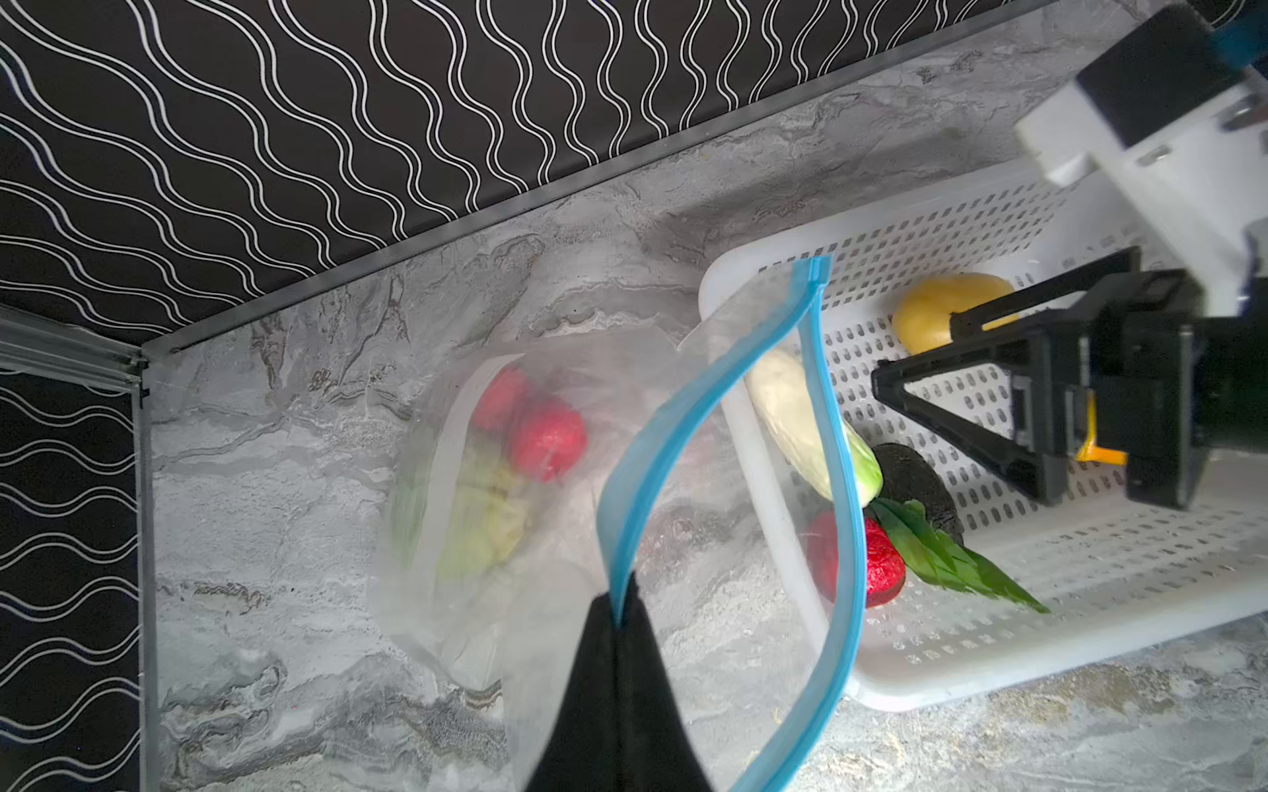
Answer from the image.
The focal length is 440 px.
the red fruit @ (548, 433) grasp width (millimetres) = 68
